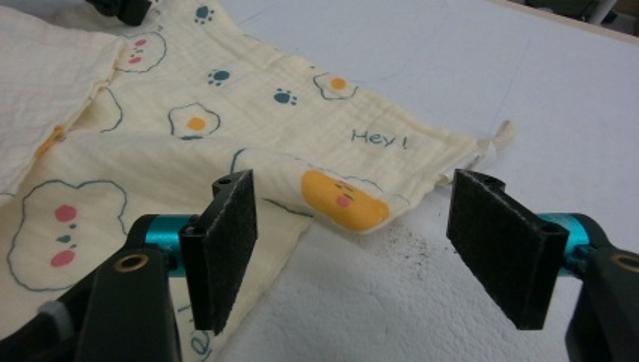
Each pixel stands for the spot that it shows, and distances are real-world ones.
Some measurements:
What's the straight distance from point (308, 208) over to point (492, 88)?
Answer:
Roughly 6.6 in.
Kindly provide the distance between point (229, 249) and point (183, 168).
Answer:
Roughly 2.9 in.
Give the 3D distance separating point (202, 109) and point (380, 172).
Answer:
Roughly 4.4 in.
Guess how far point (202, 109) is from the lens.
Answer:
Roughly 7.8 in.
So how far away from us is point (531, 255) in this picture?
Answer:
Roughly 2.7 in.
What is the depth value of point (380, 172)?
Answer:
Roughly 6.8 in.
